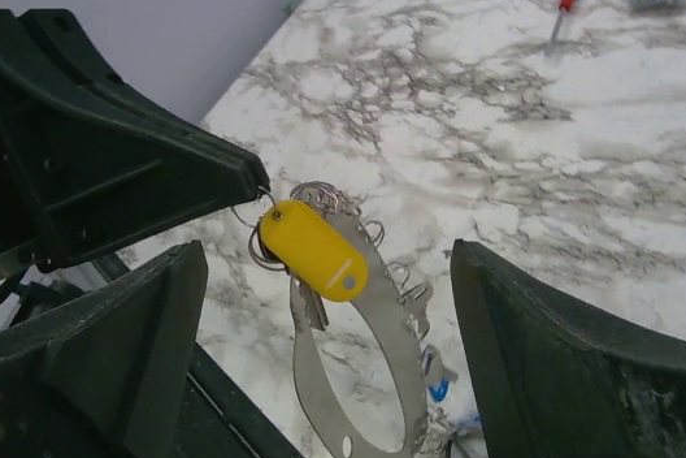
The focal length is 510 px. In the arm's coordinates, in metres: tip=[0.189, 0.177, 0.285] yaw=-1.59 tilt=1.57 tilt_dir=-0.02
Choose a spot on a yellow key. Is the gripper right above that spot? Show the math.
Yellow key: pixel (317, 254)
Going straight down, the gripper lands at: (542, 453)
Gap right in the image ≈ -0.022 m
Gap up in the image ≈ 0.025 m
Image right, in the arm's axes = (cos(yaw), sin(yaw)) = (cos(-1.59), sin(-1.59)) = (-0.019, -1.000)
Image up, in the arm's axes = (-sin(yaw), cos(yaw)) = (1.000, -0.019)
Move = gap right × image right + gap up × image up = -0.022 × (-0.019, -1.000) + 0.025 × (1.000, -0.019) = (0.025, 0.022) m
Goal = tip + move = (0.189, 0.177) + (0.025, 0.022) = (0.214, 0.199) m
Length of the move = √(0.025² + 0.022²) = 0.033 m
Lined up (within 0.02 m)? 0.033 ≥ 0.02, so no
